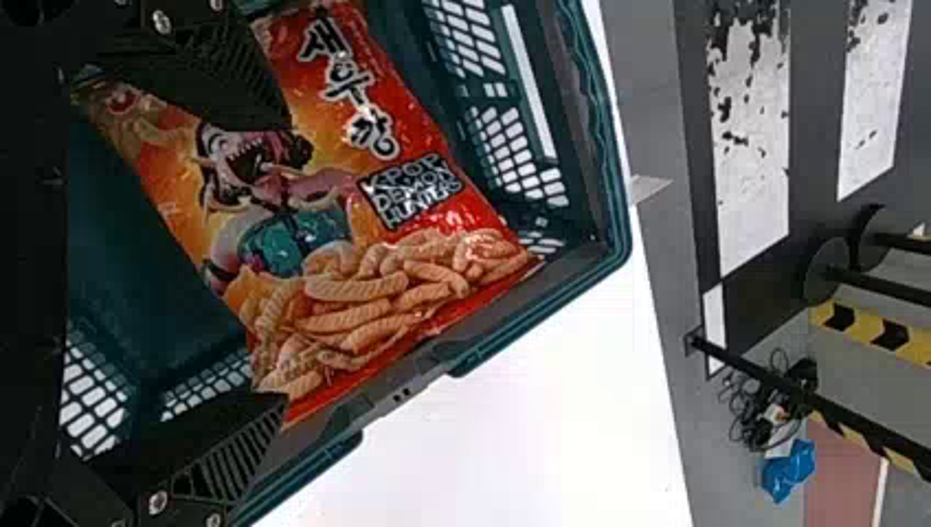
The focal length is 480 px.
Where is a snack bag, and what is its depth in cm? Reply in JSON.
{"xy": [334, 225], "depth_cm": 24.5}
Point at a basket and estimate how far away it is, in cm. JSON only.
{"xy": [514, 99], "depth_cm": 28.6}
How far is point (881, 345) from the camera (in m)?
1.951
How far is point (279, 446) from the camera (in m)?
0.228
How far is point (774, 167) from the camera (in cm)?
177.2
